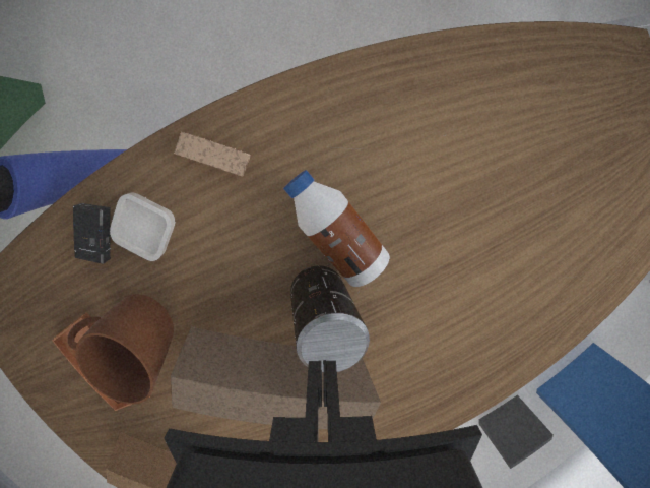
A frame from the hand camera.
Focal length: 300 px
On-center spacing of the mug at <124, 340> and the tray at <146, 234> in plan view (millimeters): 136
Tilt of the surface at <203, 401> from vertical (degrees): 90
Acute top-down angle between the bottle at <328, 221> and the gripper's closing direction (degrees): 52
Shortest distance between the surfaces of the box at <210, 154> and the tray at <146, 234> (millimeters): 63
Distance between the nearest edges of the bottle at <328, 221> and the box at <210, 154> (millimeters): 47
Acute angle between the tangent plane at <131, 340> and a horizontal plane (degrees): 89
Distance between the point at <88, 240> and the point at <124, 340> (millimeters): 137
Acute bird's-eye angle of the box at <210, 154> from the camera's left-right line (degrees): 22
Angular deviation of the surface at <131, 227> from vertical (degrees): 90
